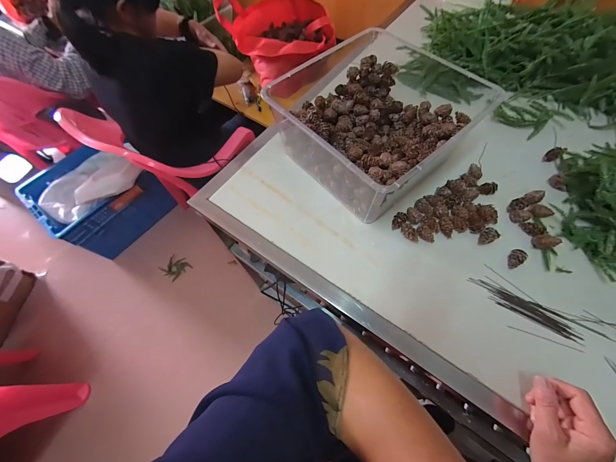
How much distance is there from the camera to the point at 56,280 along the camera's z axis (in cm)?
130.8

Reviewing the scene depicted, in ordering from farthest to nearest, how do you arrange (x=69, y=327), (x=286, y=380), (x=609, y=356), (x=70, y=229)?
(x=69, y=327), (x=70, y=229), (x=609, y=356), (x=286, y=380)

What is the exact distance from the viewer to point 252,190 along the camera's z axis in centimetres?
53.3

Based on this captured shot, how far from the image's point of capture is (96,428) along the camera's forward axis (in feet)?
3.369

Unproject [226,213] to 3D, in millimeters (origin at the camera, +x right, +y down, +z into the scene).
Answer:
(-159, -33, 508)

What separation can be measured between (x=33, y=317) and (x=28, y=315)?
0.021m

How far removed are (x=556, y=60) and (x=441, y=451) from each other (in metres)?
0.823

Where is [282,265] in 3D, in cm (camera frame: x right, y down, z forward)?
(-4.6, 6.2, 45.7)

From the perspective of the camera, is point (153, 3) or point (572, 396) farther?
point (153, 3)

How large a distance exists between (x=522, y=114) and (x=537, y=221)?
24.0cm

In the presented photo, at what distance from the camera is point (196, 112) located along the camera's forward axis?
0.890 meters

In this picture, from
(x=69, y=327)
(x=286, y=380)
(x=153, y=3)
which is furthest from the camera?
(x=69, y=327)

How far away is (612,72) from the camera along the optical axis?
1.766 feet

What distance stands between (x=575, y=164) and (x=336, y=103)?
0.459 m

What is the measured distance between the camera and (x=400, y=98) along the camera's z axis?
651 millimetres

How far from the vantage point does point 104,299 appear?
1227mm

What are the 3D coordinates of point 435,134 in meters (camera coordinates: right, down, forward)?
(0.232, -0.175, 0.471)

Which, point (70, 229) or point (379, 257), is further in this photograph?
point (70, 229)

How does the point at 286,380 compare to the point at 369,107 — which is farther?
the point at 369,107

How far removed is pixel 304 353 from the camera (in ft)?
0.673

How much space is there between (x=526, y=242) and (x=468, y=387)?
0.871 ft

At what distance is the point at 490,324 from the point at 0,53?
5.581 ft

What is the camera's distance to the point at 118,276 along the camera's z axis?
4.161 feet
